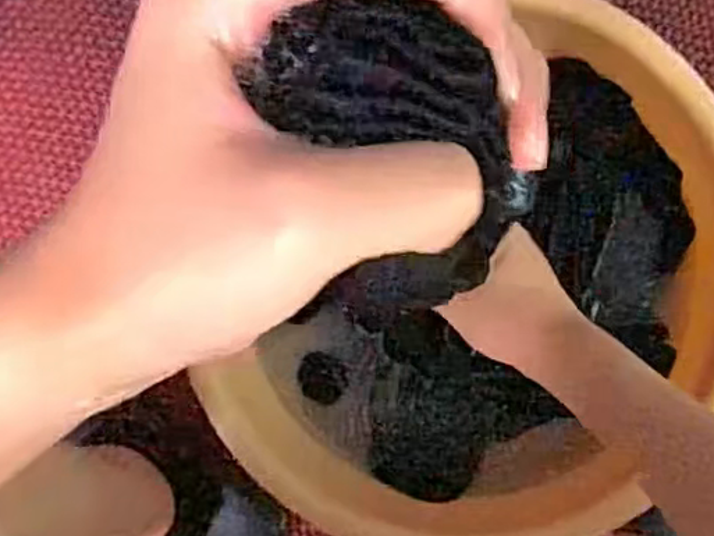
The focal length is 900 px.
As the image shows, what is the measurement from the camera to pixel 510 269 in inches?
18.28

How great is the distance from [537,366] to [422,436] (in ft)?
0.651

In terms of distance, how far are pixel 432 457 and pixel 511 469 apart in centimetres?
5.5

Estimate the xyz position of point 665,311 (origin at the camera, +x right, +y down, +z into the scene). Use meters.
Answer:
(0.211, 0.030, 0.592)

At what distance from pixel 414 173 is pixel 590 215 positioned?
46.1 centimetres

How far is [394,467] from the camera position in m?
0.616

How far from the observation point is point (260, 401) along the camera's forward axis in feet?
1.922

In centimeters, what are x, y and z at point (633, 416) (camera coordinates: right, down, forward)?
(12.9, 7.0, 40.8)

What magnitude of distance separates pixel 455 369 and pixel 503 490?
0.291 feet

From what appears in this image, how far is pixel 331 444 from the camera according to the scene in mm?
611

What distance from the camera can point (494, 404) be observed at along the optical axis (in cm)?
62.1

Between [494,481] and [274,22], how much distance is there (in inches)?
19.57

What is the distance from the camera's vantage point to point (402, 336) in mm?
623

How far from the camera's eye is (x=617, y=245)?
596 mm

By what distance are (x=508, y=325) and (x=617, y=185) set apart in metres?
0.195

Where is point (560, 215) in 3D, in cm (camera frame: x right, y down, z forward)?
(13.8, -3.6, 59.4)

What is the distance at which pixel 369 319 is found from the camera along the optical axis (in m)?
0.620

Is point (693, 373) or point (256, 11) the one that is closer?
point (256, 11)

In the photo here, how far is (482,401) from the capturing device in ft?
2.040
